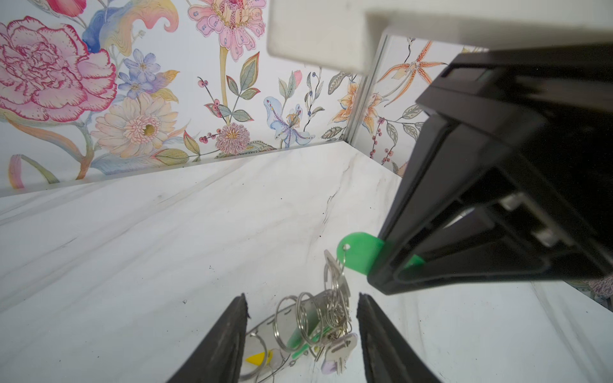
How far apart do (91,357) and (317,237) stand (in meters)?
0.301

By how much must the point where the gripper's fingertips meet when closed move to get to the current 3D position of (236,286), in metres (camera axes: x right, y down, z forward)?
(-0.088, 0.075, 0.193)

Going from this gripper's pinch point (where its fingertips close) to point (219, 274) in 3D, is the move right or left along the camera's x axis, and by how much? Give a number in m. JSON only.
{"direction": "left", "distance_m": 0.115}

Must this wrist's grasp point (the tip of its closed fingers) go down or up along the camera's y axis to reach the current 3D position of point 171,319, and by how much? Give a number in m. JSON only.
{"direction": "down", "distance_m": 0.090}

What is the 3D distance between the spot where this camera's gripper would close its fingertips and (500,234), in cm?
9.3

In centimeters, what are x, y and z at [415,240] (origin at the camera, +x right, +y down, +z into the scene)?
(4.7, 2.1, 9.0)

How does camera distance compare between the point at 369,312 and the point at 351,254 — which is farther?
the point at 351,254

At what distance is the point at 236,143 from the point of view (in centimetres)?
57.0

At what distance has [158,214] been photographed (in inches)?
13.89

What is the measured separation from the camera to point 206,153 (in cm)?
53.1

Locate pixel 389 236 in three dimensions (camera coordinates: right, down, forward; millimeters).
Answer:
(41, 22, 100)

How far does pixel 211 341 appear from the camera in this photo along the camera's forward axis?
0.222 ft

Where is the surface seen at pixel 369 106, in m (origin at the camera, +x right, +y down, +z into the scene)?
(0.242, -0.270, 0.780)

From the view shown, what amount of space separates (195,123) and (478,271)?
0.525 m

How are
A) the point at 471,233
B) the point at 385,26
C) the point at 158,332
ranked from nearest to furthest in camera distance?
the point at 385,26
the point at 471,233
the point at 158,332

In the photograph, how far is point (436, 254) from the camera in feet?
0.342

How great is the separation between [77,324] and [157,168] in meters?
0.308

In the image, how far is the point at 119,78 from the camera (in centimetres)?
36.4

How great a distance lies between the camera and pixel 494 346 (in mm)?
299

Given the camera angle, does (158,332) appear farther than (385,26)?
Yes

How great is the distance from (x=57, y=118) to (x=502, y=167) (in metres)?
0.538

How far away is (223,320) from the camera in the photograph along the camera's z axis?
76 millimetres

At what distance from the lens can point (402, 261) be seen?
97 mm

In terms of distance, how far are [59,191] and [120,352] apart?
0.292 meters

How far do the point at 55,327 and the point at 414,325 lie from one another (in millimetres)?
414

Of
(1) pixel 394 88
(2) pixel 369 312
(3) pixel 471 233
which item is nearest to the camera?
(2) pixel 369 312
